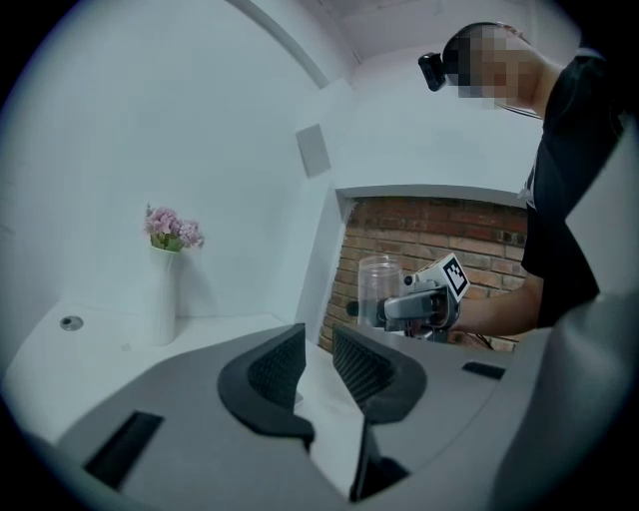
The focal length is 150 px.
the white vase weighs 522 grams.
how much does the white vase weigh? the white vase weighs 522 grams.
Which has the lower depth value, the cup at pixel (378, 289) or the spot at (320, 161)? Answer in a sentence. Comparing the cup at pixel (378, 289) and the spot at (320, 161), the smaller distance from the camera belongs to the cup at pixel (378, 289).
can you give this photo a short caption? a wide-angle gripper view of a white tabletop with pink flowers in a white vase, and a person in black off to the right.
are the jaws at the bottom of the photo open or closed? they're open a bit, with a gap between them.
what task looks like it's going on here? handling a clear cup with a gripper
